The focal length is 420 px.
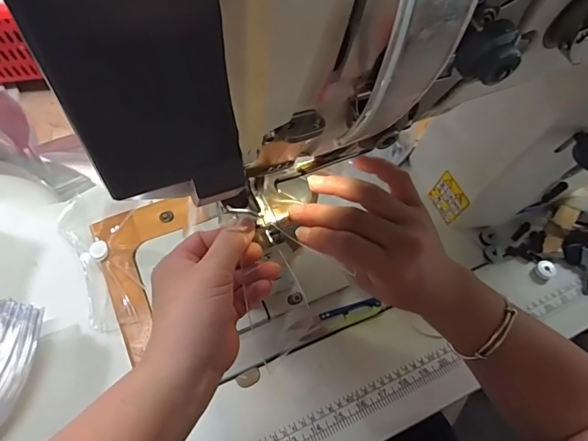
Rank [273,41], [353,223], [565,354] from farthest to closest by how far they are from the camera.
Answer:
[565,354] → [353,223] → [273,41]

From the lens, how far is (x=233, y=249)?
288 mm

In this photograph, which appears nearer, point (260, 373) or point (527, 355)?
point (527, 355)

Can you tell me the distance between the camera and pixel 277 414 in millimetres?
413

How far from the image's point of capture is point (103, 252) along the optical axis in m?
0.47

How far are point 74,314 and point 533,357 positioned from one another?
44.5 cm

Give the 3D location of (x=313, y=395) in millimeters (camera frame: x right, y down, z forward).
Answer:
(20, 175, 424)

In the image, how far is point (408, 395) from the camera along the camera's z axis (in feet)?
1.41

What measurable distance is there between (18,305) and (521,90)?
501mm

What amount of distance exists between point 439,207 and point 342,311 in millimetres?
190

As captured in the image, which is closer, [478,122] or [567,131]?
[567,131]

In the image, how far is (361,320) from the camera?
44.9 centimetres

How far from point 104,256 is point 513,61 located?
1.451 ft

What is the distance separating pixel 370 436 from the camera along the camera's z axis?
41.1cm

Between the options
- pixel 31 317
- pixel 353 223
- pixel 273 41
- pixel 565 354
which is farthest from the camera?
pixel 31 317

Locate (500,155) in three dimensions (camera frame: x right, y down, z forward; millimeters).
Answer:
(210, -66, 431)

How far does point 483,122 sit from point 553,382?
244 mm

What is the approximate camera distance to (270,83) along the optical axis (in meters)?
0.15

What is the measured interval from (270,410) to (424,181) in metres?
0.34

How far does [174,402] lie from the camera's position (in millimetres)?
255

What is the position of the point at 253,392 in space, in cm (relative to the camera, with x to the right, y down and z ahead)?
(-4.0, 17.1, 42.2)

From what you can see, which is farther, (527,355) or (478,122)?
(478,122)

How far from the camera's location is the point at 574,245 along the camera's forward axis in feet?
1.74
